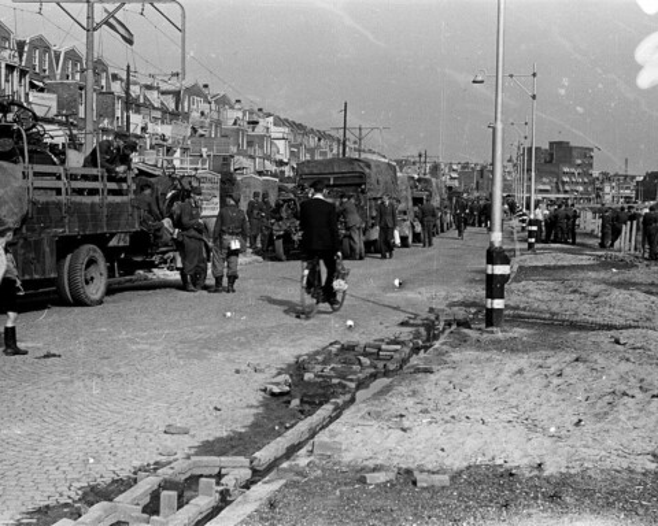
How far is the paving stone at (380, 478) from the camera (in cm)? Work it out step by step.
Opposite edges: (360, 479), (396, 474)
Actual span ≈ 21.1 cm
Apparent span = sqrt((396 - 360)^2 + (479 - 474)^2) = 36 px
Focal length ≈ 940 px
Depth = focal length * actual span / apparent span = 940 * 21.1 / 36 = 550.9 cm
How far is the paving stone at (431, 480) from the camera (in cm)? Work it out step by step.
Opposite edges: (414, 479), (450, 479)
Actual span ≈ 20.4 cm
Apparent span = 450 - 414 = 36 px
Depth = focal length * actual span / apparent span = 940 * 20.4 / 36 = 532.7 cm
